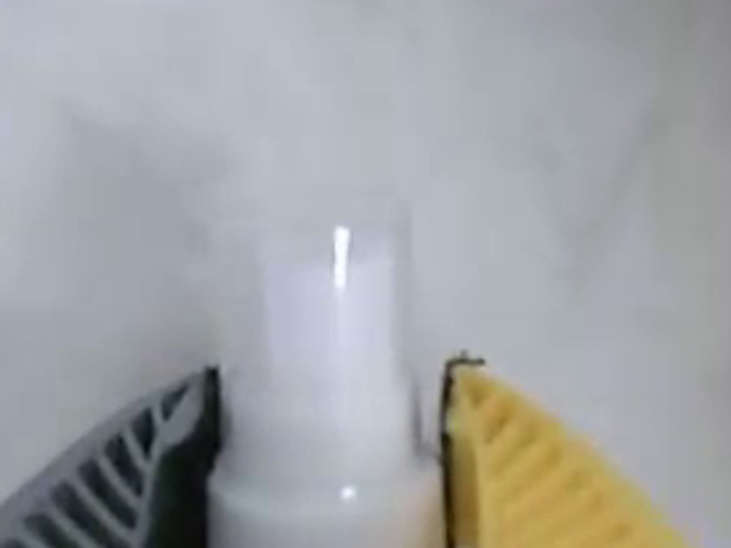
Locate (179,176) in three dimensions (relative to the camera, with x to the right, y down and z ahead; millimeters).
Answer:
(-23, -12, 146)

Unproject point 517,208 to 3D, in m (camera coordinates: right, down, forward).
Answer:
(0.018, -0.008, 0.146)

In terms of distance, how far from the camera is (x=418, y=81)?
0.145m

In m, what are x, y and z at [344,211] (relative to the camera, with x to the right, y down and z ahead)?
(-0.003, -0.008, 0.146)

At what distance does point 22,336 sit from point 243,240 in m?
0.030

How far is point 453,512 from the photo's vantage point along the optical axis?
12.2 cm

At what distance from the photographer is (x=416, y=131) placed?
0.478 ft

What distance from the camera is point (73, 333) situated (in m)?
0.147

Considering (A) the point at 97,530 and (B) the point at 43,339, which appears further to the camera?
(B) the point at 43,339

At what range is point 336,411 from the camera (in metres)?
0.118

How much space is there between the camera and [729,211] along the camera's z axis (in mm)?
146

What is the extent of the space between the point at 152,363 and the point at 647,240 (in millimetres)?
62

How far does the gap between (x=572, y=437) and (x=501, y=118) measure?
45 millimetres

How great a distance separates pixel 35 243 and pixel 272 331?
4.2 cm

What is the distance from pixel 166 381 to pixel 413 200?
0.038 metres

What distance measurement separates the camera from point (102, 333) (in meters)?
0.147

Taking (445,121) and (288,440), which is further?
(445,121)

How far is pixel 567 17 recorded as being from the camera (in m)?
0.145

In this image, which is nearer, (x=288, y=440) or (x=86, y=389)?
(x=288, y=440)

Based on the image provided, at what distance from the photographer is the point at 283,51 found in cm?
14.5
